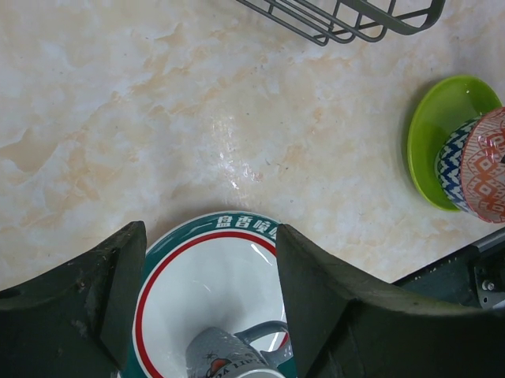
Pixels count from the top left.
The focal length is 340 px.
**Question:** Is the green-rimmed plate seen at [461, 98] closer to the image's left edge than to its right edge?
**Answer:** no

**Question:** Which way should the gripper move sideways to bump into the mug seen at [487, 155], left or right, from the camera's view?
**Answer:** right

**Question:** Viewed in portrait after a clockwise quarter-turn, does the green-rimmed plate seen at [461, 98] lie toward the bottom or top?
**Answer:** bottom

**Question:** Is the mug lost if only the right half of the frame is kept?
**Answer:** no

